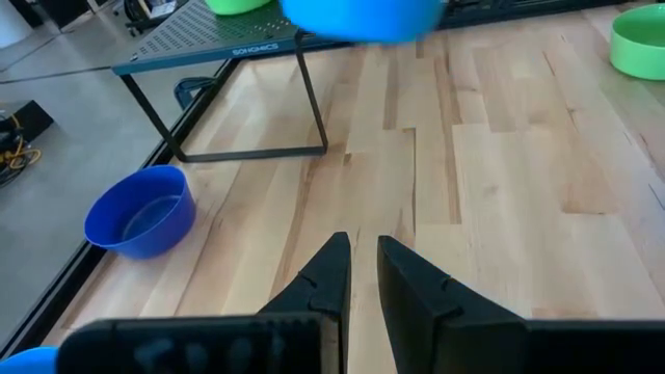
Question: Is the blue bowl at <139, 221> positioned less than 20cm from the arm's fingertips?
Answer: no

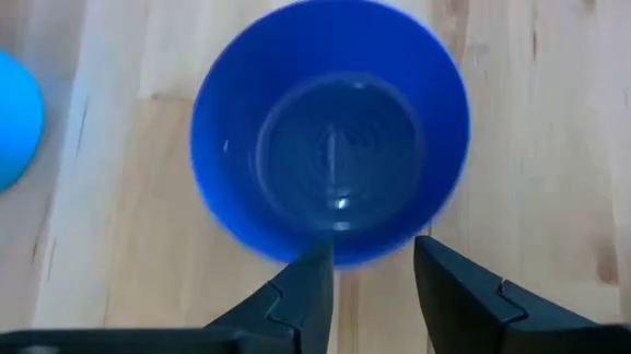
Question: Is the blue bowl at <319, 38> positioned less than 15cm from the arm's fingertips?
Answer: yes

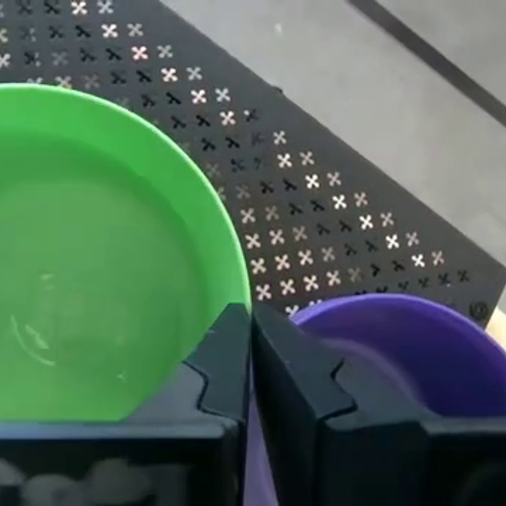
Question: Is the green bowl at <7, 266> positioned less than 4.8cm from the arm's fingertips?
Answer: no

